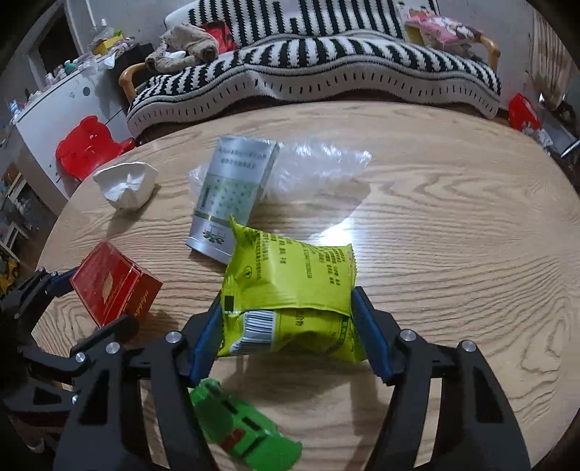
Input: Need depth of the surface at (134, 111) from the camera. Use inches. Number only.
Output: 26.3
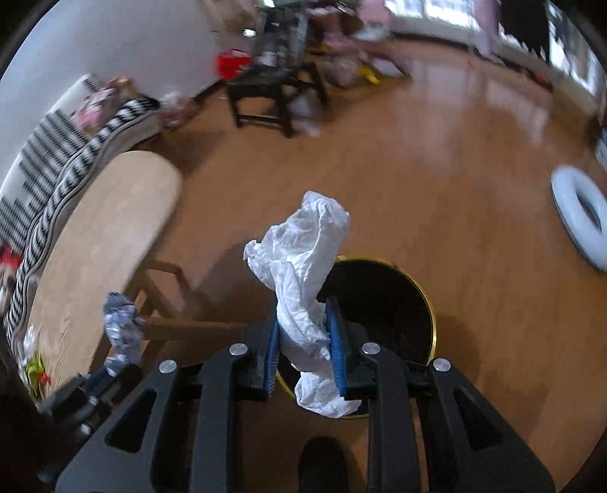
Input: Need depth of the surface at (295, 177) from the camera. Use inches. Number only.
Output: 32.8
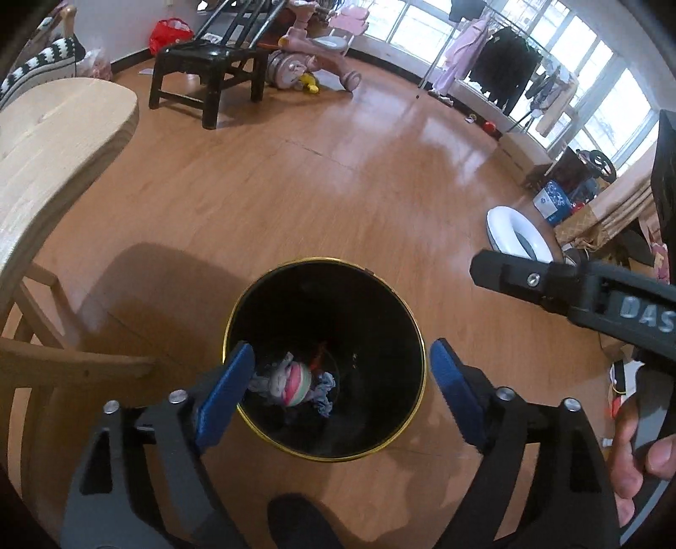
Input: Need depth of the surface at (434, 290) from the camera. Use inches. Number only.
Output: 28.7
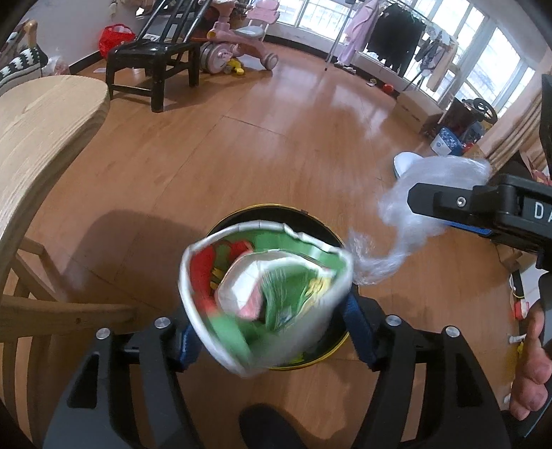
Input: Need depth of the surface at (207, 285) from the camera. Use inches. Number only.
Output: 3.7
